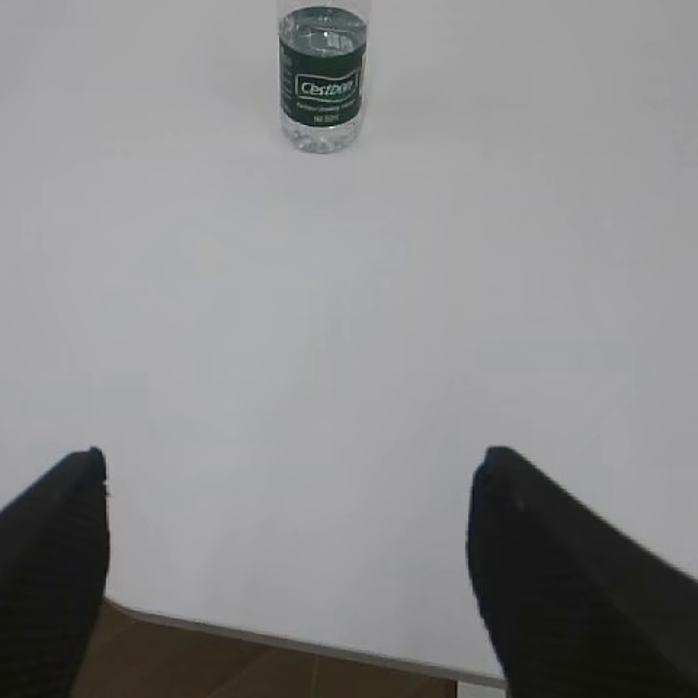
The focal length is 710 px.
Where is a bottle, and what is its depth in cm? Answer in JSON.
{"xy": [322, 35], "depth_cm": 44.1}
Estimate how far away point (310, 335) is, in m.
0.417
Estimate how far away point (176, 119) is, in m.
0.542
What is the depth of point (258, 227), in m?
0.471
